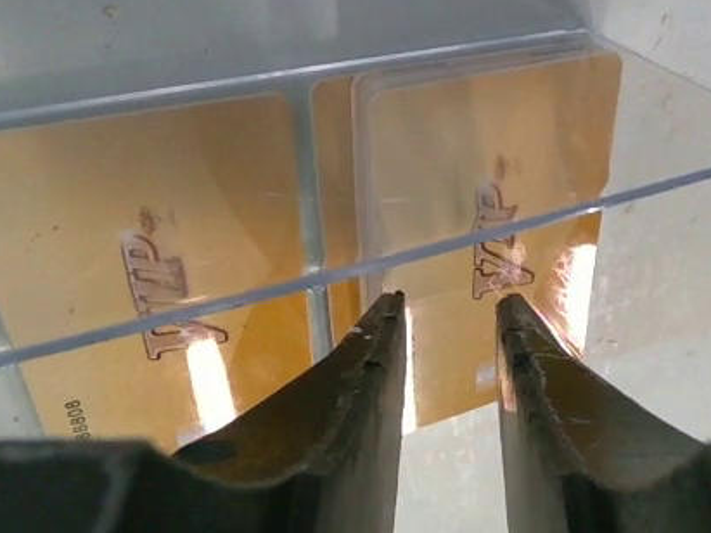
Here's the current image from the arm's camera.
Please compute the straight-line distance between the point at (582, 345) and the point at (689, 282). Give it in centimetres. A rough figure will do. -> 4 centimetres.
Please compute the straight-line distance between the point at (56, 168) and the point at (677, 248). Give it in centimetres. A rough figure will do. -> 16 centimetres.
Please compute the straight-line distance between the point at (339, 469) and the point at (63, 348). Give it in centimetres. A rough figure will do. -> 9 centimetres.
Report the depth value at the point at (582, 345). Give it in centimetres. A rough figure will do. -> 21 centimetres.
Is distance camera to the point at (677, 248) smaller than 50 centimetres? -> Yes.
